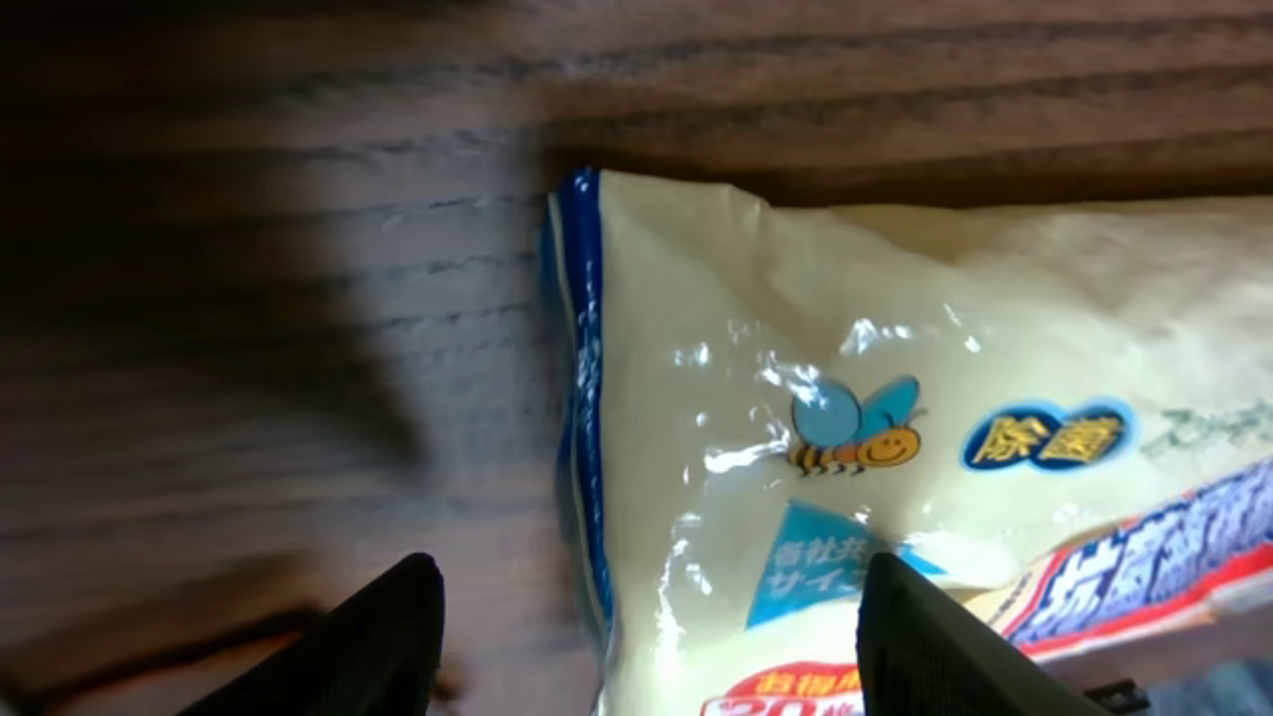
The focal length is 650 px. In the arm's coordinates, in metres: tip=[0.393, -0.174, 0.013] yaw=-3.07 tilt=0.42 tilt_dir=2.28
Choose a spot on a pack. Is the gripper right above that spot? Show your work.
Pack: at (854, 357)
Spot straight below the gripper: (632, 587)
Offset right in the image ≈ 0.026 m
Offset up in the image ≈ 0.040 m
Image right, in the arm's axes = (cos(yaw), sin(yaw)) = (cos(-3.07), sin(-3.07)) = (-0.997, -0.072)
Image up, in the arm's axes = (-sin(yaw), cos(yaw)) = (0.072, -0.997)
Move = offset right × image right + offset up × image up = 0.026 × (-0.997, -0.072) + 0.040 × (0.072, -0.997) = (-0.023, -0.042) m
Target = tip + move = (0.393, -0.174) + (-0.023, -0.042) = (0.370, -0.216) m
Distance to move = √((-0.023)² + (-0.042)²) = 0.048 m
Lined up (within 0.02 m)? 0.048 ≥ 0.02, so no
